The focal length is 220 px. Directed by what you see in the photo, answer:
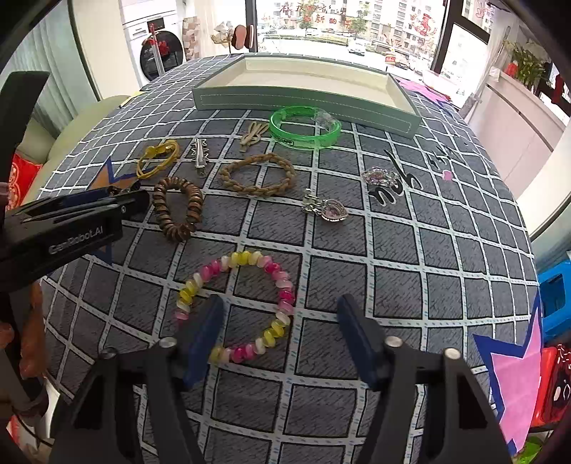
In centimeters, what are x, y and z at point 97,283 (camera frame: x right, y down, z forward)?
(-14.4, 3.1, 12.8)

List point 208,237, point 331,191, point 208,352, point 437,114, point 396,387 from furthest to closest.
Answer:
point 437,114, point 331,191, point 208,237, point 208,352, point 396,387

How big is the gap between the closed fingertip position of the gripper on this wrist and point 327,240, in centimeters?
5.2

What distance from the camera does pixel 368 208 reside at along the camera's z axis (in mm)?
160

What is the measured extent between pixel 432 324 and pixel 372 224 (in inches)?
3.38

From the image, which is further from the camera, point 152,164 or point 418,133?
point 418,133

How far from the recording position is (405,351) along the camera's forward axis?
65 mm

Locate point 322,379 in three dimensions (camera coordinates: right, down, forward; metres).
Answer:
(0.024, 0.076, 0.105)

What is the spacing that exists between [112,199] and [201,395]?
0.139 m

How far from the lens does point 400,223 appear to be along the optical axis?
0.153m

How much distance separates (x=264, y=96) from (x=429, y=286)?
10.05 inches

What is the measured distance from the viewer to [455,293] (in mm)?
124

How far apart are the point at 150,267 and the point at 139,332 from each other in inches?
1.86

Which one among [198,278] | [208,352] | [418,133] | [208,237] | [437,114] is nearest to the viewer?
[208,352]

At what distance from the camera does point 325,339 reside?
0.379 ft

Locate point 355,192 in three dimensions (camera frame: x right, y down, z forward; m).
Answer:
(0.062, -0.042, 0.169)

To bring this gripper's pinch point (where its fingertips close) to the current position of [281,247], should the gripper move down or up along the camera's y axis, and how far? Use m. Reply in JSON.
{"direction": "up", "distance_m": 0.034}

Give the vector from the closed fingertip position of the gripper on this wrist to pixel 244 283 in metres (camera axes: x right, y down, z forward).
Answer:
(-0.022, -0.012, 0.002)

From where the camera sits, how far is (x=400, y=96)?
252 mm

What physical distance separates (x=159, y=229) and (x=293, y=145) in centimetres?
13.9

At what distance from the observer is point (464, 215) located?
16.0 cm

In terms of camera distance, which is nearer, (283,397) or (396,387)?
(396,387)

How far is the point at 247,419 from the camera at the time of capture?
9.3cm

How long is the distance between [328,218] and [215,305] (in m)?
0.095

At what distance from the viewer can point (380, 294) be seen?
127 mm

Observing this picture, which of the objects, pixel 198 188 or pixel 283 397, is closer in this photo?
pixel 283 397

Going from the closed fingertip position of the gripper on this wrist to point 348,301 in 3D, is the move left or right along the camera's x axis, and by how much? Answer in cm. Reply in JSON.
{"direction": "right", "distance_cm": 3.4}
